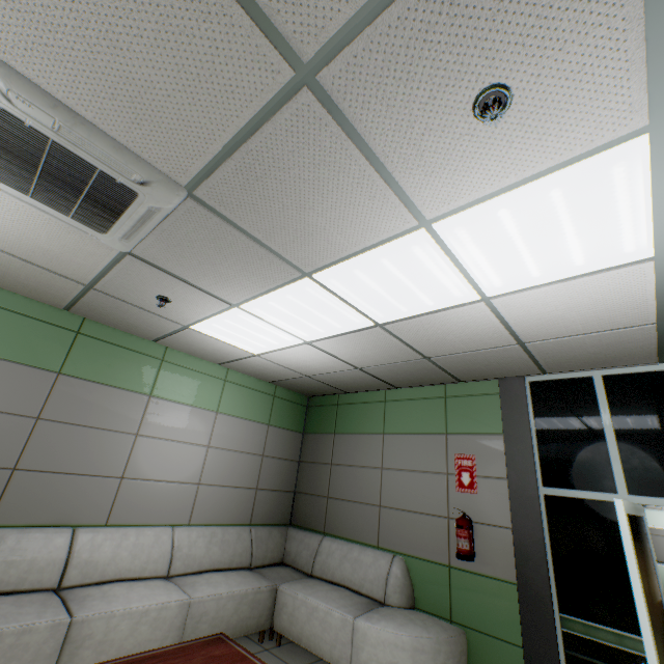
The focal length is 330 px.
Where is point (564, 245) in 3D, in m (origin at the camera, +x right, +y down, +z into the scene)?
(1.39, -0.52, 1.98)

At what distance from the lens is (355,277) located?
254 centimetres

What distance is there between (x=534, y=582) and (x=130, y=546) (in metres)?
4.30

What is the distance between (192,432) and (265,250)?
340 cm

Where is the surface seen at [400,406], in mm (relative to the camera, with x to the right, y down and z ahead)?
(1057, 1136, 5086)

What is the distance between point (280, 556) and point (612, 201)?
5720 mm

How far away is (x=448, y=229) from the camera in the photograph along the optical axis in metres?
1.97

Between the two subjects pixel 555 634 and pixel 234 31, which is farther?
pixel 555 634

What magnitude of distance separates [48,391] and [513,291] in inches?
184

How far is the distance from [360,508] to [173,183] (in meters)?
4.75

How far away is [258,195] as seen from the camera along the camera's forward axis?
190cm

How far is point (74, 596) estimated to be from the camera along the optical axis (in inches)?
121

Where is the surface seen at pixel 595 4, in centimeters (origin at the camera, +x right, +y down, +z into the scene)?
(82, -101, 103)

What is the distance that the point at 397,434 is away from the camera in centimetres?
494

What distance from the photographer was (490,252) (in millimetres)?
2113

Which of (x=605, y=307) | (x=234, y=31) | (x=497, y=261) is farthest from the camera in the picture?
(x=605, y=307)

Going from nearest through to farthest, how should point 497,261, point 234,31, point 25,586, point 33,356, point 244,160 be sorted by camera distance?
1. point 234,31
2. point 244,160
3. point 497,261
4. point 25,586
5. point 33,356

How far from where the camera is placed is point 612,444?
3336 mm

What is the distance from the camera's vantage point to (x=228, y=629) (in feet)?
12.1

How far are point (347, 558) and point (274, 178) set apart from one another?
15.5 feet

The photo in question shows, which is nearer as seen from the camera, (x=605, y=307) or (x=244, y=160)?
(x=244, y=160)

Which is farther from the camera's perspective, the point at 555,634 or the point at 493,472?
the point at 493,472

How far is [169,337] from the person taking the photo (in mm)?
4273
